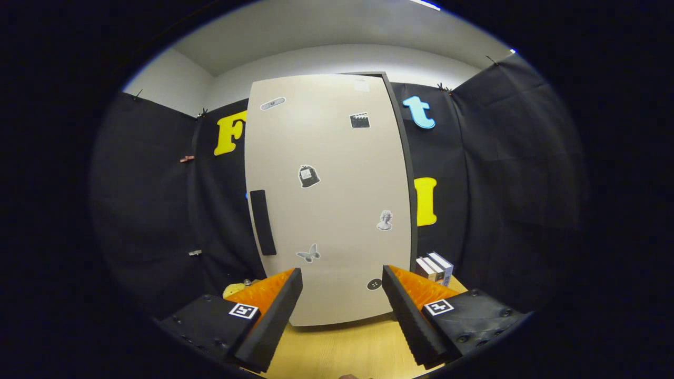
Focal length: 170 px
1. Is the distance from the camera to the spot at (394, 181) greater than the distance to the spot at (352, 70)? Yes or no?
No.
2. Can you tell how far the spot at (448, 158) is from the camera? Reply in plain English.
Roughly 0.851 m from the viewpoint.
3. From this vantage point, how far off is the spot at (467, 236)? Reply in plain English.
Looks like 0.824 m.
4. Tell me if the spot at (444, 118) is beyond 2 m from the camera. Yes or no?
No.
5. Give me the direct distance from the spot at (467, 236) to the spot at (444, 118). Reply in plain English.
Looks like 0.845 m.
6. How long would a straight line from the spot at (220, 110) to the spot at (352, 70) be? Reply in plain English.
About 0.961 m apart.
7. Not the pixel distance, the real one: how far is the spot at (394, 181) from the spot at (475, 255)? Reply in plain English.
About 0.903 m apart.
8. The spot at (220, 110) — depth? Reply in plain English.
The spot at (220, 110) sits about 0.824 m away.
